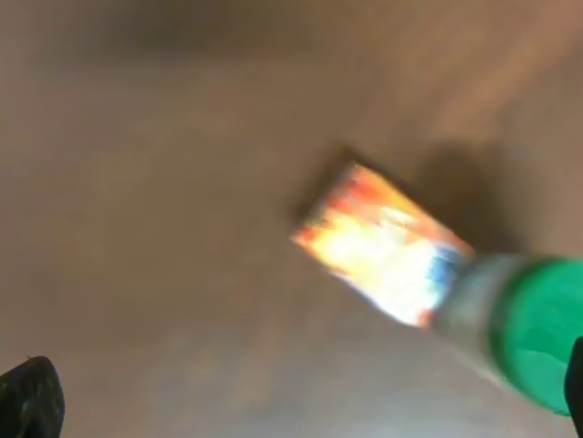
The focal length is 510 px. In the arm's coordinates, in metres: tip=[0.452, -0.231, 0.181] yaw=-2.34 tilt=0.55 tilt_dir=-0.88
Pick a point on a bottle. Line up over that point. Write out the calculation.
Bottle: at (554, 326)
Where the gripper would land: (280, 311)
Error right in the image ≈ 0.112 m
Error up in the image ≈ 0.000 m
Image right, in the arm's axes = (cos(yaw), sin(yaw)) = (cos(-2.34), sin(-2.34)) = (-0.696, -0.718)
Image up, in the arm's axes = (-sin(yaw), cos(yaw)) = (0.718, -0.696)
Move = error right × image right + error up × image up = 0.112 × (-0.696, -0.718) + 0.000 × (0.718, -0.696) = (-0.078, -0.080) m
Target = tip + move = (0.452, -0.231) + (-0.078, -0.080) = (0.374, -0.311) m
Length of the move = √((-0.078)² + (-0.080)²) = 0.112 m
Lined up already (within 0.02 m)? 0.112 ≥ 0.02, so no
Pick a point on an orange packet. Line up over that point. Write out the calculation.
Orange packet: at (376, 243)
Where the gripper would land: (280, 311)
Error right in the image ≈ 0.049 m
Error up in the image ≈ 0.037 m
Image right, in the arm's axes = (cos(yaw), sin(yaw)) = (cos(-2.34), sin(-2.34)) = (-0.696, -0.718)
Image up, in the arm's axes = (-sin(yaw), cos(yaw)) = (0.718, -0.696)
Move = error right × image right + error up × image up = 0.049 × (-0.696, -0.718) + 0.037 × (0.718, -0.696) = (-0.008, -0.061) m
Target = tip + move = (0.452, -0.231) + (-0.008, -0.061) = (0.444, -0.292) m
Length of the move = √((-0.008)² + (-0.061)²) = 0.062 m
Lined up already (within 0.02 m)? 0.062 ≥ 0.02, so no
